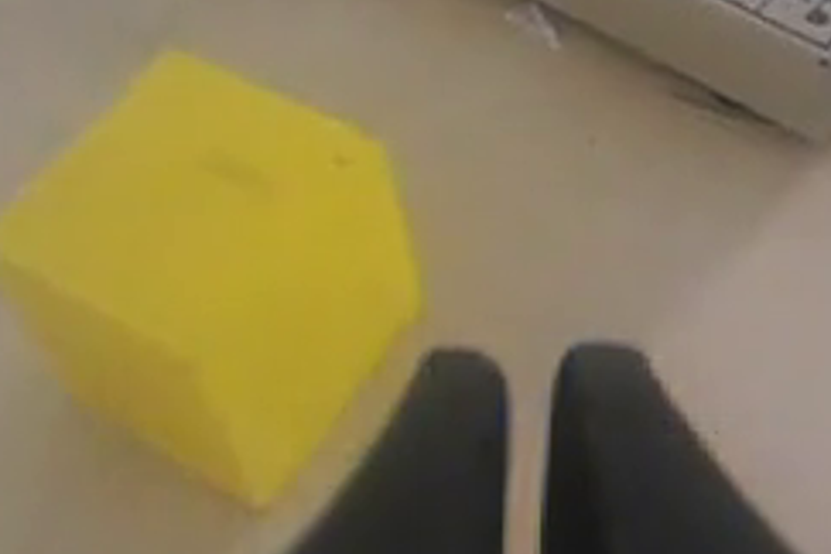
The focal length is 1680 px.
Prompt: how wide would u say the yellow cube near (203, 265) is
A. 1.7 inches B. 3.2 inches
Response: B

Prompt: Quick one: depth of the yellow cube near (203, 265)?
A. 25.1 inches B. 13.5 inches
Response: B

